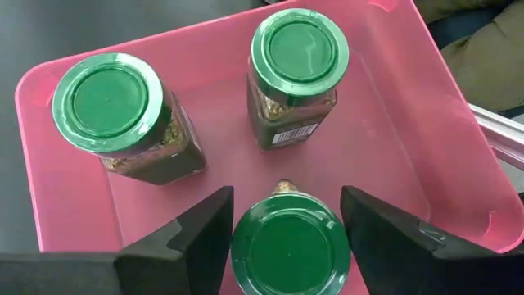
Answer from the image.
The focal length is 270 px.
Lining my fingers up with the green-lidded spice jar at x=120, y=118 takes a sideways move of seven centimetres to the left.
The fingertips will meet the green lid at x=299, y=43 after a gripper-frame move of one centimetre to the right, six centimetres up and three centimetres forward.
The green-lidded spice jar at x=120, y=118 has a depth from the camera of eleven centimetres.
